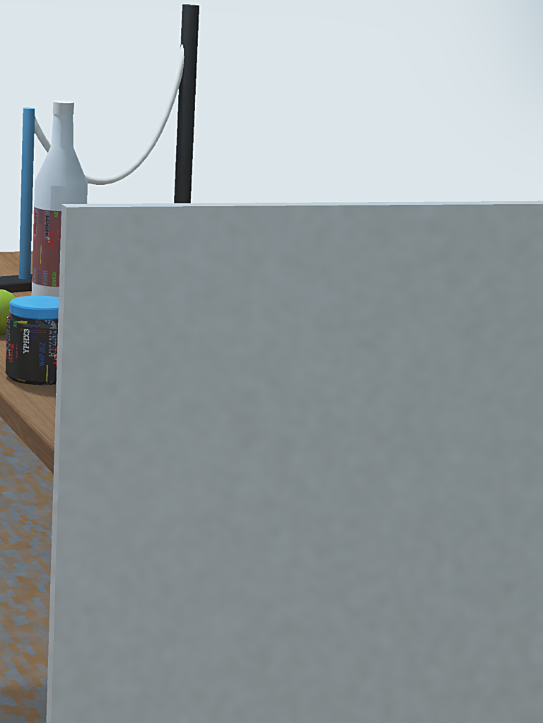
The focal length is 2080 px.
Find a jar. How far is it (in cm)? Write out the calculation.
Location: (32, 339)
Edge pixels: (30, 384), (33, 296)
Span in the image = √((33 − 30)² + (384 − 296)²) = 88 px
Real span ≈ 11.4 cm
Depth = focal length × real span / span in the image = 2080 × 11.4 / 88 = 269.5 cm
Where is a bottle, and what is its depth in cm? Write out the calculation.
Location: (49, 198)
Edge pixels: (34, 197), (87, 199)
Span in the image = √((87 − 34)² + (199 − 197)²) = 53 px
Real span ≈ 7.5 cm
Depth = focal length × real span / span in the image = 2080 × 7.5 / 53 = 294.3 cm
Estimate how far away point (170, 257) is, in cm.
222.9
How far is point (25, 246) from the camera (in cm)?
313.5
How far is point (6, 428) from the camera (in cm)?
575.5
